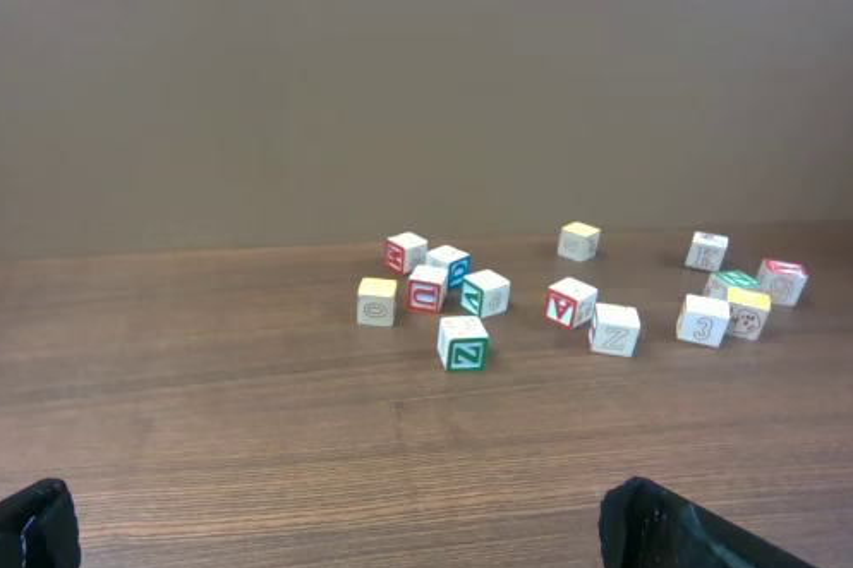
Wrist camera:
Operator: If the pale wooden cube at pixel (704, 311) is tapped gently on its left side as the camera sees it, so it shifts a bit, are the white cube at pixel (483, 299) and the pale wooden cube at pixel (704, 311) further apart or closer together afterwards?
a: further apart
b: closer together
Robot: a
Operator: If a laser dot intended for the green-faced cube at pixel (464, 337) fell on the pale wooden cube at pixel (704, 311), would the dot be off to the left or right of where it should be?
a: right
b: left
Robot: a
Operator: Pick true or false: in the wrist camera view, the gripper is to the right of the green-faced cube at pixel (464, 337).
a: false
b: true
Robot: a
Operator: Gripper shoves the white cube at pixel (483, 299) sideways, camera view: which way does it go, right or left?
a: left
b: right
Robot: b
